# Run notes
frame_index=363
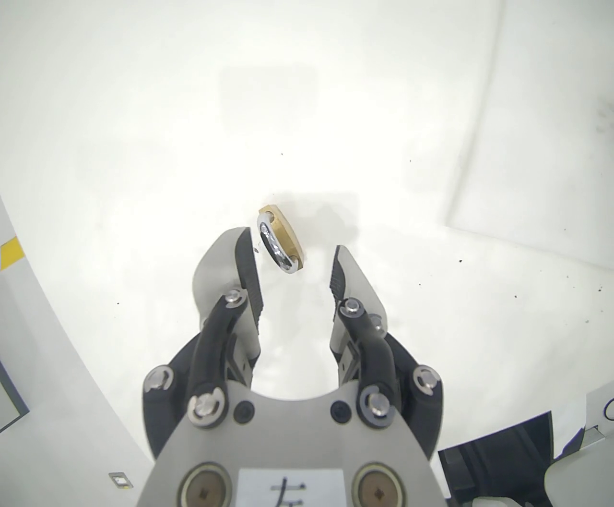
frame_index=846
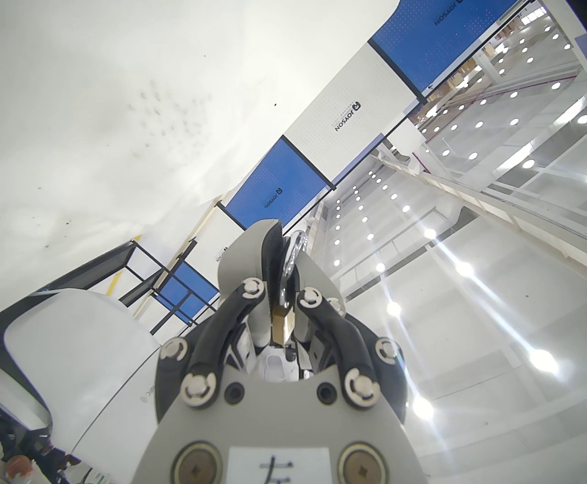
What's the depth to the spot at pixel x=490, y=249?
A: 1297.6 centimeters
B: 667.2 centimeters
B: 667.2 centimeters
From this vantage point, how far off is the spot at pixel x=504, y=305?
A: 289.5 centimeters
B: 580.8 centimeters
B: 580.8 centimeters
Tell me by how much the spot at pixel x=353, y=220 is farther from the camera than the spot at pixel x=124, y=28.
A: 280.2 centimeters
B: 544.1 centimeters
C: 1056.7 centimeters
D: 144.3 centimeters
C: 1056.7 centimeters
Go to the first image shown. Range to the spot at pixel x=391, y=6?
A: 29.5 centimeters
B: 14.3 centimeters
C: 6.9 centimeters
B: 14.3 centimeters
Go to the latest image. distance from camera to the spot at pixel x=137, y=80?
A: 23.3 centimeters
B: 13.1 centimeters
B: 13.1 centimeters
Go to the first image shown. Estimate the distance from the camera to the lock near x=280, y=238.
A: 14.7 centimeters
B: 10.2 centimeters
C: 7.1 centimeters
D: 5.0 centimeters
A: 14.7 centimeters
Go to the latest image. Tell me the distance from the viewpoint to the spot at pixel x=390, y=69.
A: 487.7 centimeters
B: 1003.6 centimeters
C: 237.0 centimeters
C: 237.0 centimeters
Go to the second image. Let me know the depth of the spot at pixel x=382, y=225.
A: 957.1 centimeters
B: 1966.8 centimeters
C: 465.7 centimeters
A: 957.1 centimeters
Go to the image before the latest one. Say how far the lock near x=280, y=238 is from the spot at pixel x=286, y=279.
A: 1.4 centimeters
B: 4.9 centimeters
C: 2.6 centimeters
B: 4.9 centimeters
